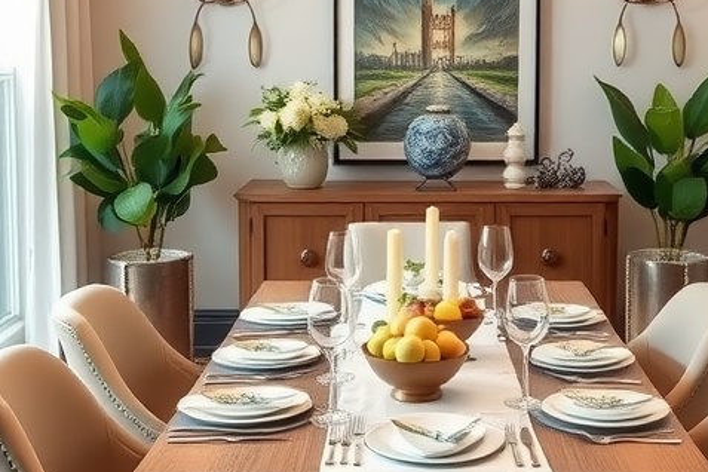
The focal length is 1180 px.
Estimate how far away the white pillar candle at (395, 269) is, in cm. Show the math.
Endpoints: (393, 228), (393, 319)
Actual size ≈ 19.5 cm
Apparent size = 319 - 228 = 91 px
Depth = focal length · actual size / apparent size = 1180 · 19.5 / 91 = 252.9 cm
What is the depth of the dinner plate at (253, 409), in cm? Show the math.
Endpoints: (177, 406), (313, 406)
Actual size ≈ 26.3 cm
Apparent size = 313 - 177 = 136 px
Depth = focal length · actual size / apparent size = 1180 · 26.3 / 136 = 228.2 cm
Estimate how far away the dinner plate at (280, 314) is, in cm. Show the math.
Endpoints: (238, 318), (333, 314)
Actual size ≈ 25.0 cm
Apparent size = √((333 - 238)² + (318 - 314)²) = 95 px
Depth = focal length · actual size / apparent size = 1180 · 25.0 / 95 = 310.5 cm
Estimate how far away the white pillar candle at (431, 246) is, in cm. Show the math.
Endpoints: (433, 206), (431, 296)
Actual size ≈ 21.4 cm
Apparent size = √((433 - 431)² + (296 - 206)²) = 90 px
Depth = focal length · actual size / apparent size = 1180 · 21.4 / 90 = 280.6 cm
